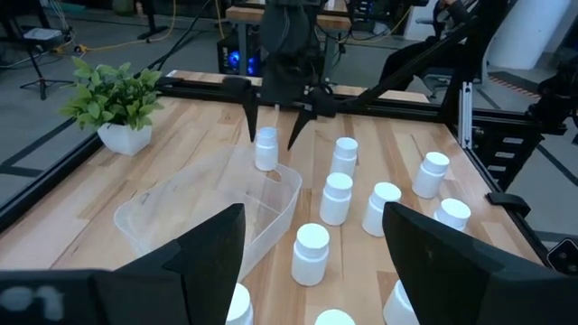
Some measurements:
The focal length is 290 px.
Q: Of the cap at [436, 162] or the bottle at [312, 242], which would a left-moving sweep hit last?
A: the bottle
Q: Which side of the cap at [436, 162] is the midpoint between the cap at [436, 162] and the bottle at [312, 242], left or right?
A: left
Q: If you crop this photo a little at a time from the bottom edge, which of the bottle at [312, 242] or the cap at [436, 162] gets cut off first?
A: the bottle
